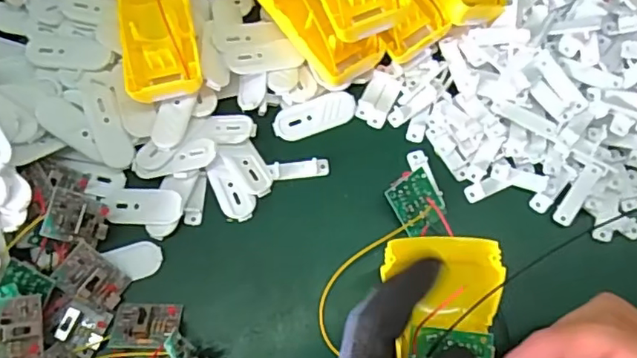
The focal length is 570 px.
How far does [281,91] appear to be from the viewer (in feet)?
1.10

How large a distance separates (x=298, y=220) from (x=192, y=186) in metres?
0.06

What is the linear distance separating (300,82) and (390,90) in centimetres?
5.5

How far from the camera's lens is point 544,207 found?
0.32 m

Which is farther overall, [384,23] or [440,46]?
[440,46]

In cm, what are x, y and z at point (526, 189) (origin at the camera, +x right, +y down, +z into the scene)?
(11.9, 0.6, 32.3)

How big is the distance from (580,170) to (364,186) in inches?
4.72

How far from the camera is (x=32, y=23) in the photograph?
0.33 meters

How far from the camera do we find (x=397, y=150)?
0.33 m

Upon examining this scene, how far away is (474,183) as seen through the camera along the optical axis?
32.5 cm

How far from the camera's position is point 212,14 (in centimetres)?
34.4

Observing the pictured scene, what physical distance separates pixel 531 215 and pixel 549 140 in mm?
43

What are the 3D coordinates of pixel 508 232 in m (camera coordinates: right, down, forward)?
(0.109, 0.031, 0.325)

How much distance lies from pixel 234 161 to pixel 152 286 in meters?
0.08

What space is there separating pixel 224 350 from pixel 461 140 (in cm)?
17.8

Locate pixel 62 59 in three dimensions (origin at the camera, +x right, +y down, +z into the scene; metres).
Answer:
(-0.148, -0.069, 0.327)

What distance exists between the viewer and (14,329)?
268 mm

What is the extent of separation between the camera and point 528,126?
1.047ft

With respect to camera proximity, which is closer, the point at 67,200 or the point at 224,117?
the point at 67,200

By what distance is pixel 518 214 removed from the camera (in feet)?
1.07
